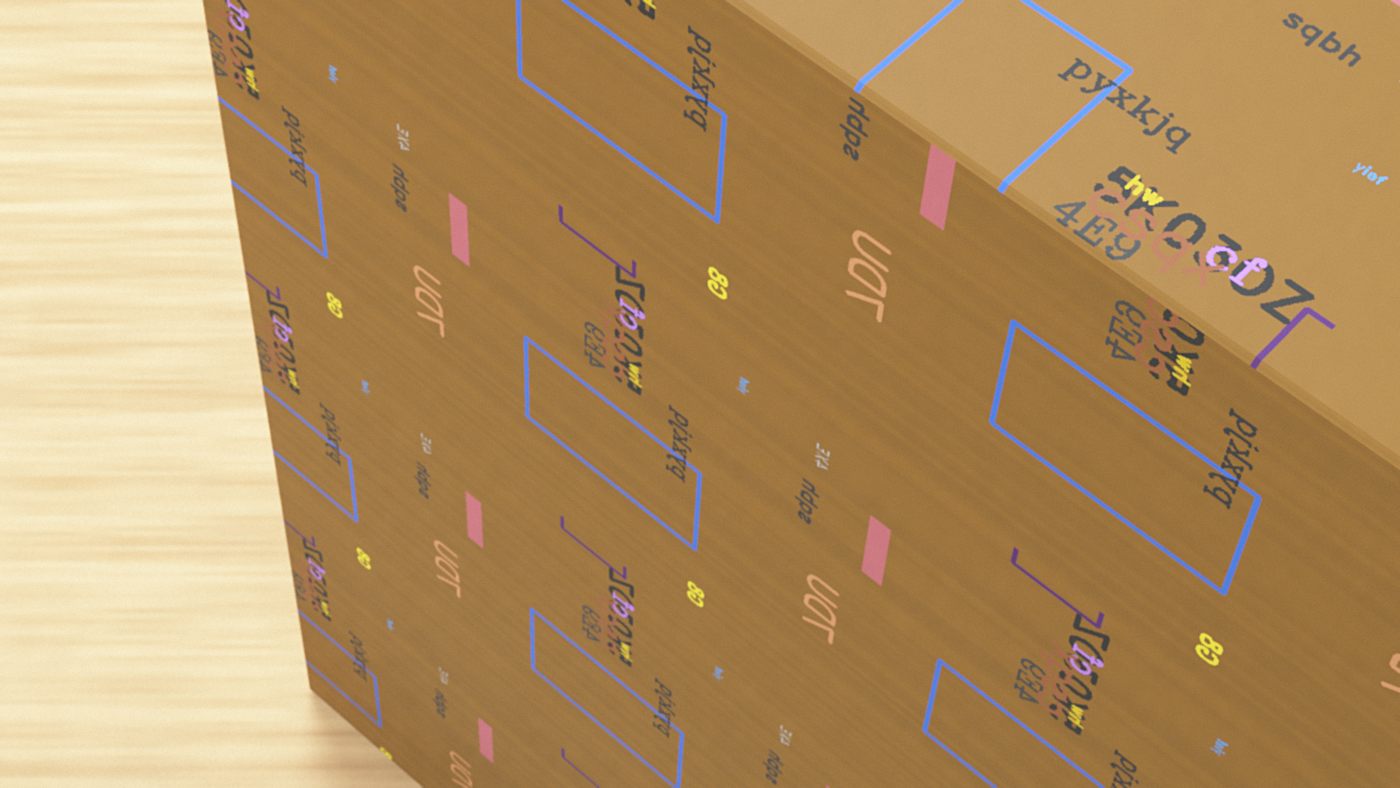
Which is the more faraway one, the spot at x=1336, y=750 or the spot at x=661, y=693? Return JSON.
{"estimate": "spot at x=661, y=693"}
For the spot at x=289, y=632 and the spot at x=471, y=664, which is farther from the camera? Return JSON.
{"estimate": "spot at x=289, y=632"}
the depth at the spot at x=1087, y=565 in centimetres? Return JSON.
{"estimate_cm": 33.7}
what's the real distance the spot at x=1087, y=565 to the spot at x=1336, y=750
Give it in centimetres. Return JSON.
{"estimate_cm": 3.6}
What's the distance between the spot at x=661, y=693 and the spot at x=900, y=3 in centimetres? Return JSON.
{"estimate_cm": 16.7}
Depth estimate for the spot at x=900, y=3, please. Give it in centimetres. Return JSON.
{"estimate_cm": 31.6}
